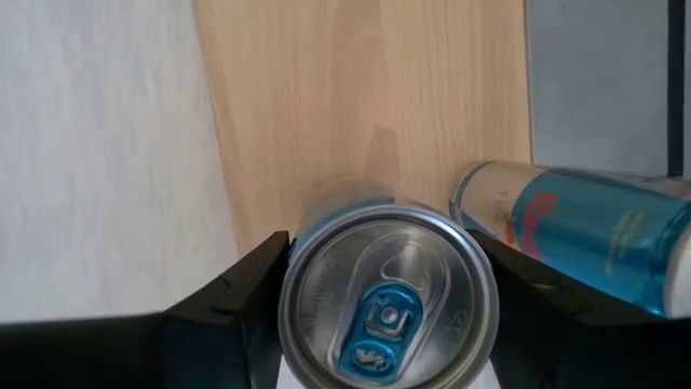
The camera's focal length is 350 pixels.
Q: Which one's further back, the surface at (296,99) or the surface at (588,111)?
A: surface at (588,111)
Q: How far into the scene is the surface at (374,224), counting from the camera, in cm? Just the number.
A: 8.1
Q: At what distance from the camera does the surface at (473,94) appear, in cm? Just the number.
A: 22.0
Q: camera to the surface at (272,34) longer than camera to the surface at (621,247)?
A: Yes.
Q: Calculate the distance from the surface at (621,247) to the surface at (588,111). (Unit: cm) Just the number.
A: 136.0
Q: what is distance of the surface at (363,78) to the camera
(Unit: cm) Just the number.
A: 20.7
